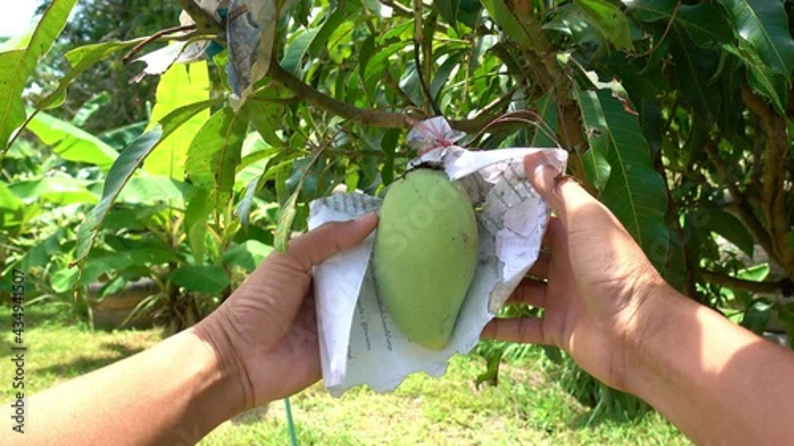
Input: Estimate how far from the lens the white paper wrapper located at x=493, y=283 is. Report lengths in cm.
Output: 92.1 cm
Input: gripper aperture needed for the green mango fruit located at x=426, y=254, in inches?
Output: 2.9 in
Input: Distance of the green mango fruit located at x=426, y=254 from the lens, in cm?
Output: 88.6 cm
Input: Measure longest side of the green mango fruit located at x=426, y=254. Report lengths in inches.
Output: 4.9 in
